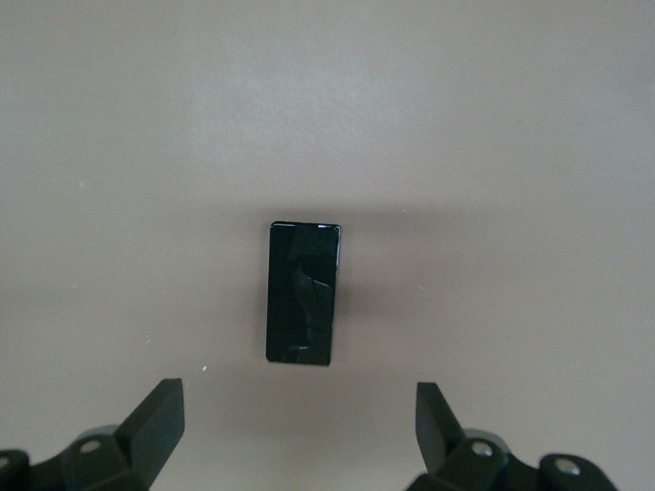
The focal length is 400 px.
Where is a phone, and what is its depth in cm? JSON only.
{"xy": [303, 293], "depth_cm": 42.0}
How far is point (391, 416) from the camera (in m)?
0.466
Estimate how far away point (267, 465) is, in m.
0.480
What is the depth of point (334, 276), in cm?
41.4
